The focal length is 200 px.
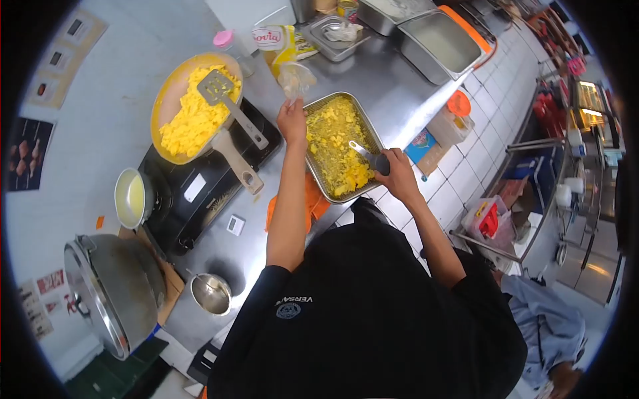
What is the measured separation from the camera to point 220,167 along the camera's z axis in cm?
53.0

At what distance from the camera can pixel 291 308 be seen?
0.24m

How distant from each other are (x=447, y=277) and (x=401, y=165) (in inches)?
10.83

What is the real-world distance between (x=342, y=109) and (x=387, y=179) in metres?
0.27

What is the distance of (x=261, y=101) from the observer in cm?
63.8

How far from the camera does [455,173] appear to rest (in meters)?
1.43

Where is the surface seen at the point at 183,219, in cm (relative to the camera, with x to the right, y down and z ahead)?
(-44.6, 5.0, 56.5)

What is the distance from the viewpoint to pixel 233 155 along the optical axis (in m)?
0.38

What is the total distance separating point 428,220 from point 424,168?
1209 mm

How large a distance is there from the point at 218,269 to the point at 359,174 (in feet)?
2.00

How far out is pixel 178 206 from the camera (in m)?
0.56

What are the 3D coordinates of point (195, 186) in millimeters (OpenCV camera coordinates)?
(-371, -55, 535)

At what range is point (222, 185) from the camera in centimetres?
55.3

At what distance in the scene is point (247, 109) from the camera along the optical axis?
54.6 cm

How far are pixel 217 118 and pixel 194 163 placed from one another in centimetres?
17.7

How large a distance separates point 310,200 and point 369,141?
0.833 ft

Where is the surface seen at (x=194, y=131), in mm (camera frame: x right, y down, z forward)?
(-319, -187, 430)

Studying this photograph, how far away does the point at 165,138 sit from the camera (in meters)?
0.44
